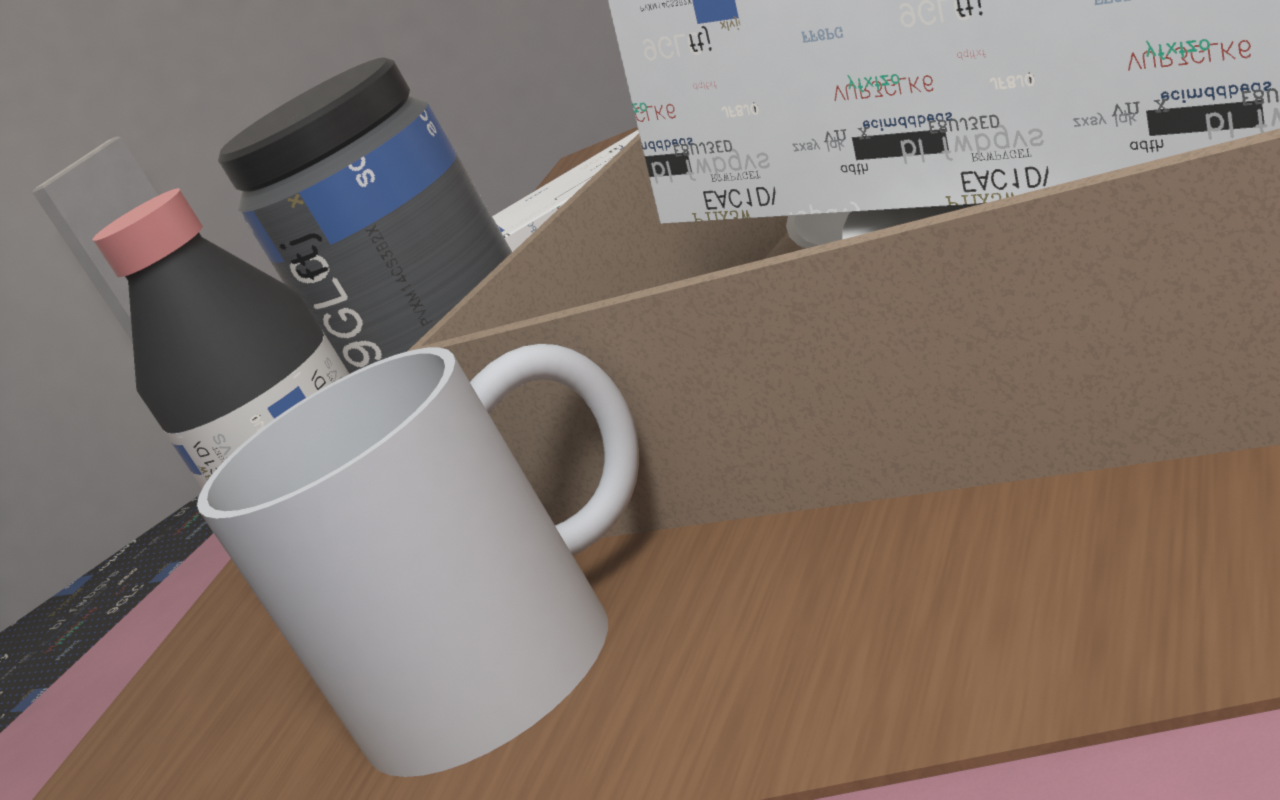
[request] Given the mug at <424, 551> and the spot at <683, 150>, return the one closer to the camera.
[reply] the mug at <424, 551>
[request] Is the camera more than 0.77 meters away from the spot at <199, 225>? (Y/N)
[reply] N
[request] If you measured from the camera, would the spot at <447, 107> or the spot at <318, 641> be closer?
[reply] the spot at <318, 641>
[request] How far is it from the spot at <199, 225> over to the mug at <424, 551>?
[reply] around 0.150 meters
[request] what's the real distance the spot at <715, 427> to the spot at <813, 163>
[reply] around 0.083 meters
